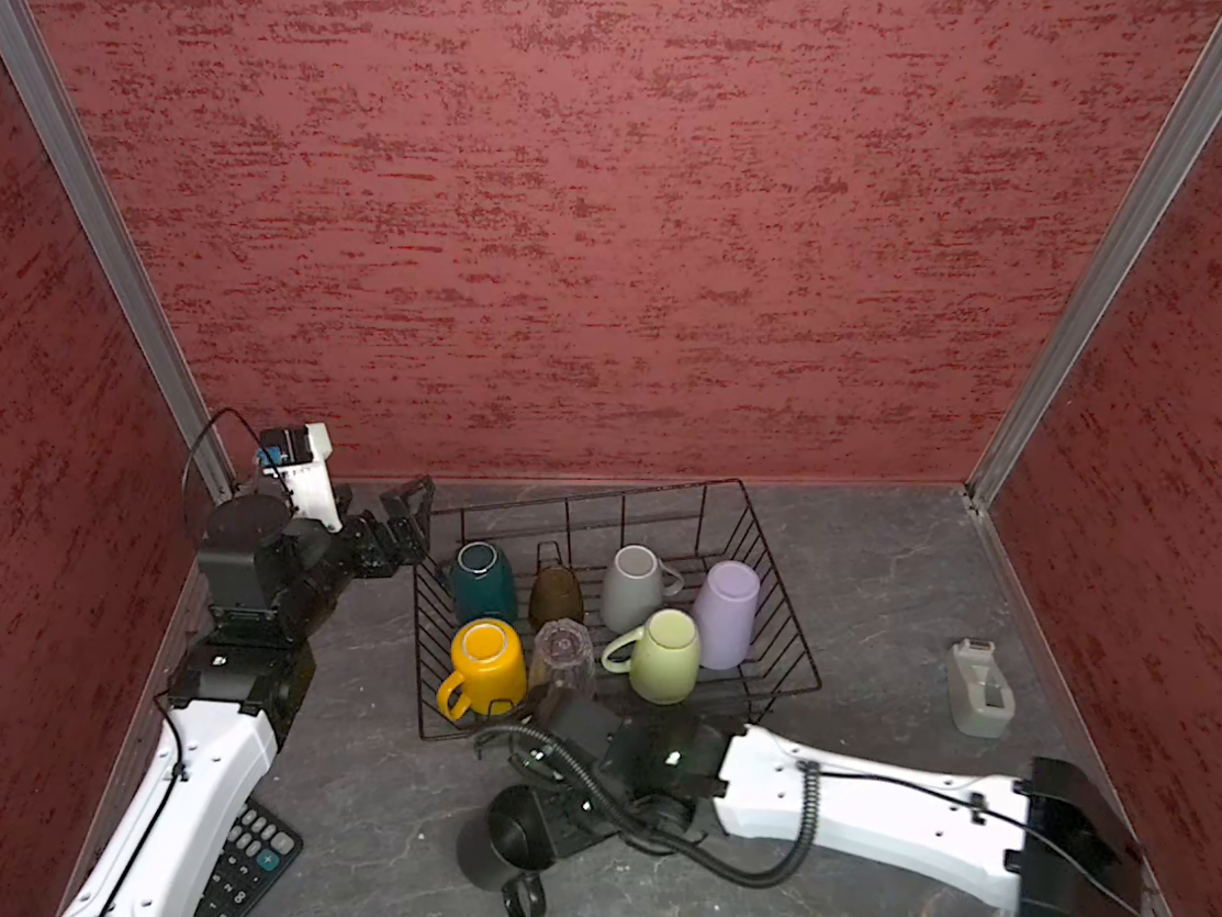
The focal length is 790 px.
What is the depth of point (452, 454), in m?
1.237
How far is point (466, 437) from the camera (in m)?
1.209
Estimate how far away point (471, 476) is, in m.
1.274
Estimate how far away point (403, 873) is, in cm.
86.3
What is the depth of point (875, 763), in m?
0.510
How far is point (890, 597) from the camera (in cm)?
111.5
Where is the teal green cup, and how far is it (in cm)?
(481, 580), 95.1 cm
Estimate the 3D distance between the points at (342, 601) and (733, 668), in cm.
53.5
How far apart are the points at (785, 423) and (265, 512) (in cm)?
82.8
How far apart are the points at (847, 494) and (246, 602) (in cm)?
95.8
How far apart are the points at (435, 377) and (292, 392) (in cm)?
21.2
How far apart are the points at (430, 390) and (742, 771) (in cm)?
78.2
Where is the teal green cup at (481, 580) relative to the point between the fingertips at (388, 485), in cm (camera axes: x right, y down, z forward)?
6.8, 9.5, 19.2
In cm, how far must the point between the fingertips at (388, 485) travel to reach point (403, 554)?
9.6
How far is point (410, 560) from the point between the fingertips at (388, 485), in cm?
10.0
